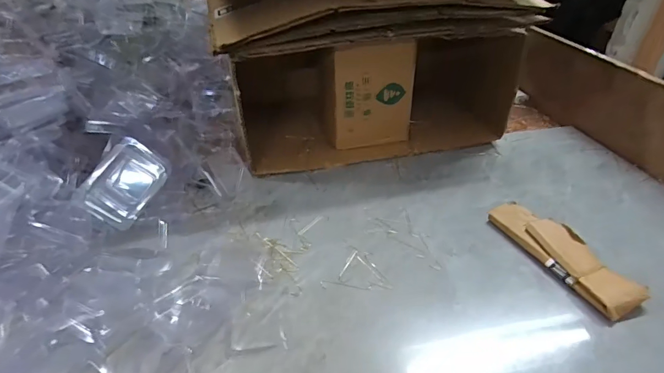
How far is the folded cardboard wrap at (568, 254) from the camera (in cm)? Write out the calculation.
Endpoints: (502, 205), (635, 309)
True span ≈ 22.4 cm
Apparent span = sqrt((635 - 502)^2 + (309 - 205)^2) = 169 px
Focal length ≈ 390 px
Distance from the camera = focal length * true span / apparent span = 390 * 22.4 / 169 = 51.7 cm
